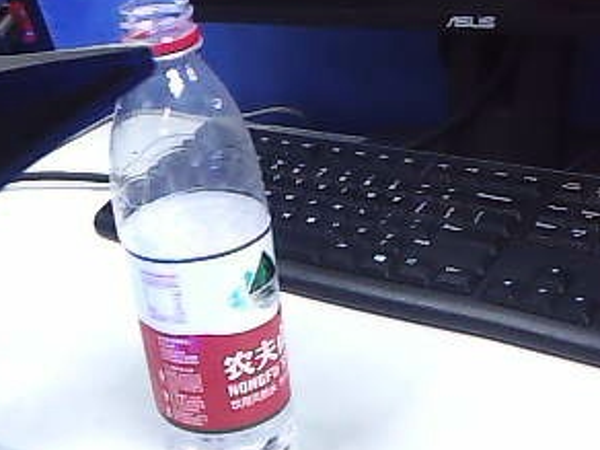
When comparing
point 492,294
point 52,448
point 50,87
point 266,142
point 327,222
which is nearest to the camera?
point 50,87

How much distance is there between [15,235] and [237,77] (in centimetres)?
27.8

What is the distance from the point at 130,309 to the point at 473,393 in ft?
0.716

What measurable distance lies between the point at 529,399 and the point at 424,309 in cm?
8.3

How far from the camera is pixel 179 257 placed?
365 millimetres

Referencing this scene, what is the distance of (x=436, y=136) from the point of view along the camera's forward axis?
26.29 inches

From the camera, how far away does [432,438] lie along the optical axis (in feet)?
1.512

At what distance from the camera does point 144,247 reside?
36.6cm

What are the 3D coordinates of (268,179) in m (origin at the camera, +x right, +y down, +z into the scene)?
(-0.023, -0.032, 0.667)

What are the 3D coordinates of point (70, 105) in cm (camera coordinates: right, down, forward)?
(-8.5, -4.4, 34.0)

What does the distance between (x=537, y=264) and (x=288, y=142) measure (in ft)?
0.752

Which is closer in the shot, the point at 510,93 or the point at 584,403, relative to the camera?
the point at 584,403

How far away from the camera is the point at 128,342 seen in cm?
55.2

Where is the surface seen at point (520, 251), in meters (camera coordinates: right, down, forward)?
(0.125, 0.015, 0.556)

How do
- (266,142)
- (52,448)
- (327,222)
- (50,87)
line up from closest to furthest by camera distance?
(50,87) → (52,448) → (327,222) → (266,142)

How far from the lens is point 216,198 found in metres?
0.358

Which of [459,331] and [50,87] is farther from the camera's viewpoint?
[459,331]

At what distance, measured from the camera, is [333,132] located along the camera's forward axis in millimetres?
841

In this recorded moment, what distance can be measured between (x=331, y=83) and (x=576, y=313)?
0.367 meters

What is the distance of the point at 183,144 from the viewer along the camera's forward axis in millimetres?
347

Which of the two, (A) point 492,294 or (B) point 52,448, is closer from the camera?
(B) point 52,448

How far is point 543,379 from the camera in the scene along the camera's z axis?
1.622 ft

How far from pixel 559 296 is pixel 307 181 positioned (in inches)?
7.95
